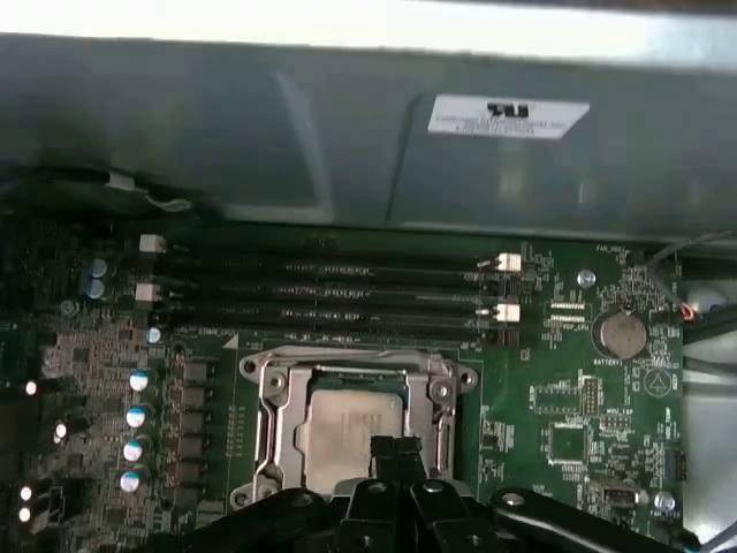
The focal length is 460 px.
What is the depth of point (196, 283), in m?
0.199
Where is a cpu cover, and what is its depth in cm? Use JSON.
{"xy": [272, 394], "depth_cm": 19.1}
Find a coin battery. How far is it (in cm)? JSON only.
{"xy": [618, 333], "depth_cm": 19.4}
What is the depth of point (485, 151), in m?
0.113
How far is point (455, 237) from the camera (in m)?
0.202
